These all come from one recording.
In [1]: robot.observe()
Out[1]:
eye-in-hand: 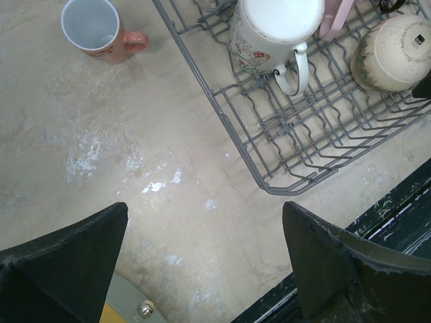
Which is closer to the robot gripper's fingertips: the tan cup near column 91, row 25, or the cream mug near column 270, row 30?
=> The cream mug
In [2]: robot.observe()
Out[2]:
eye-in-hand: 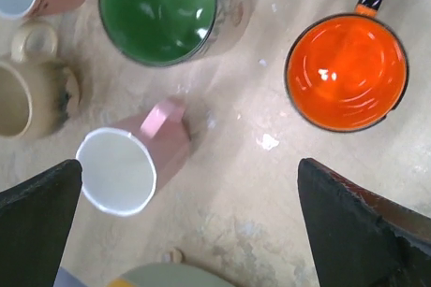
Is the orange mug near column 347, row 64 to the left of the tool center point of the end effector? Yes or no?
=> No
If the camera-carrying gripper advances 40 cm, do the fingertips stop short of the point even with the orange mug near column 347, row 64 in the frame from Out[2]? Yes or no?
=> No
